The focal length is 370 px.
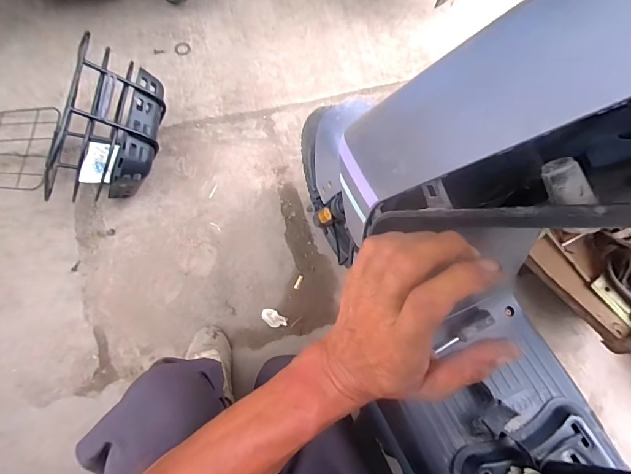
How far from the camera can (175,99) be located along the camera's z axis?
1.073 m

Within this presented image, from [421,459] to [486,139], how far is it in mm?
492

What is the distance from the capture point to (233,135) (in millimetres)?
1058

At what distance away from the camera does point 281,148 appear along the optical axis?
3.454 feet

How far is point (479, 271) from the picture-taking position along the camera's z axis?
20.9cm

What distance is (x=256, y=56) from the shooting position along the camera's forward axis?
1.124 metres

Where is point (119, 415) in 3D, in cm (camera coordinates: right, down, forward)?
(-19.5, 17.6, 35.5)

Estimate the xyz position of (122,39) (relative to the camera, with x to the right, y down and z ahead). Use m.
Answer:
(-0.602, -0.612, 1.116)

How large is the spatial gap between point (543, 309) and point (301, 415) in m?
0.909

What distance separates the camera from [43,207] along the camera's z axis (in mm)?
930

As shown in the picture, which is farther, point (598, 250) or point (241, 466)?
point (598, 250)

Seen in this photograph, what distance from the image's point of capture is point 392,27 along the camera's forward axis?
3.916 ft

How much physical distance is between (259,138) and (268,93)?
146 millimetres

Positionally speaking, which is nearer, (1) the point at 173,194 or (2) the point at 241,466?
(2) the point at 241,466

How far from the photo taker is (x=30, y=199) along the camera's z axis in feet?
3.181

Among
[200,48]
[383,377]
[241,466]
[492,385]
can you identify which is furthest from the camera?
[200,48]

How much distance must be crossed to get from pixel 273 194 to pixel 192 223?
9.00 inches

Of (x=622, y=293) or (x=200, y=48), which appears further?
(x=200, y=48)

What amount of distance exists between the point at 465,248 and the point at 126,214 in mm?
959

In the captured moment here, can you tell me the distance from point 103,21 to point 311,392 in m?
1.293

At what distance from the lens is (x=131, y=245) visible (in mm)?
927

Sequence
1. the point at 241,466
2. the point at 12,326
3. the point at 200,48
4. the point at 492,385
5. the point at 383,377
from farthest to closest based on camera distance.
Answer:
1. the point at 200,48
2. the point at 12,326
3. the point at 492,385
4. the point at 241,466
5. the point at 383,377

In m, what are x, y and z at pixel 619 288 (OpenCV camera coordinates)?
(0.658, 0.111, 0.859)
